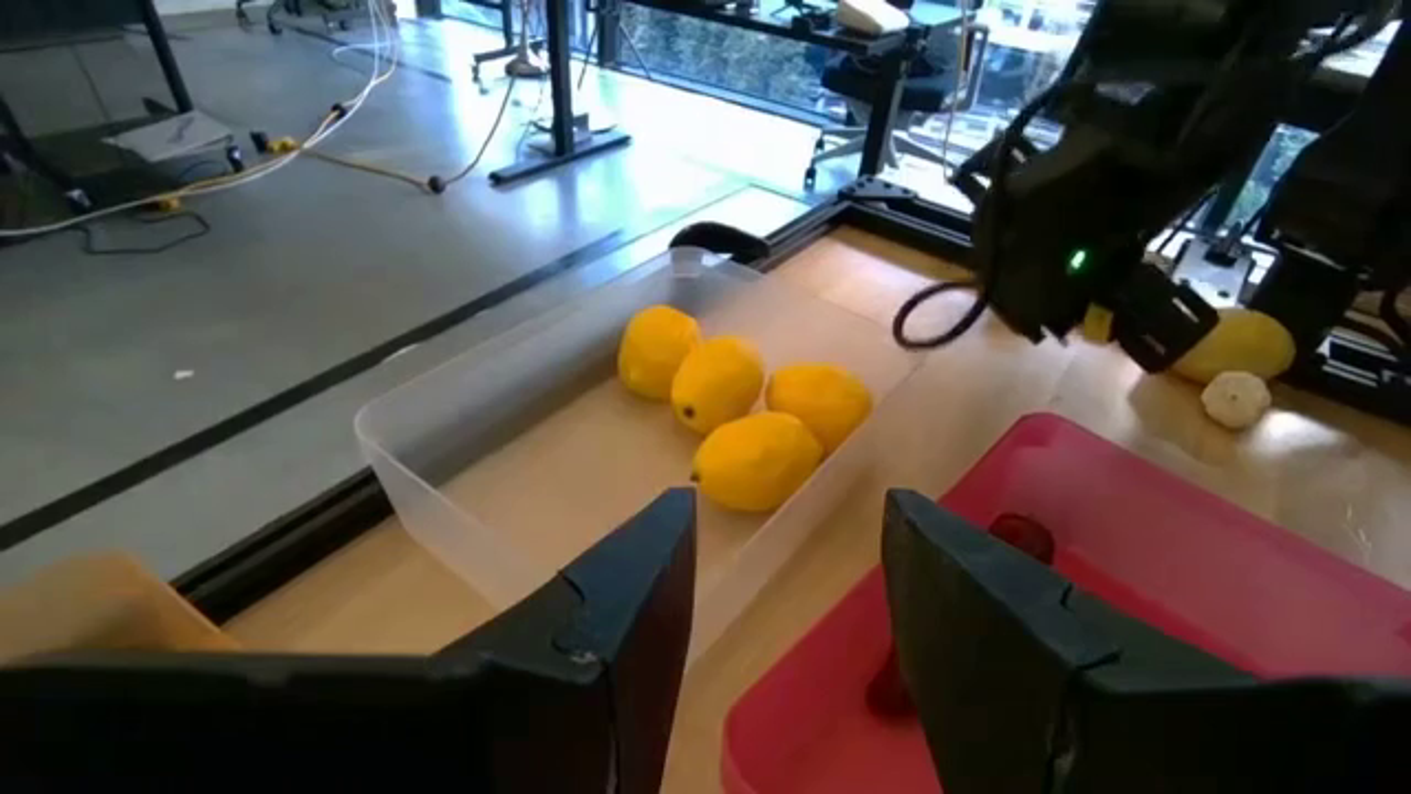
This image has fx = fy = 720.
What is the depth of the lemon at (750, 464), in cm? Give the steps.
True size ≈ 6.0 cm
Edges: (715, 500), (796, 419)
Size in the image = sqrt((796 - 715)^2 + (500 - 419)^2) = 115 px
Depth = focal length * true size / size in the image = 720 * 6.0 / 115 = 37.6 cm
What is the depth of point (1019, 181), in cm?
33.7
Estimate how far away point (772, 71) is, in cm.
327.9
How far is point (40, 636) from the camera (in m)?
0.248
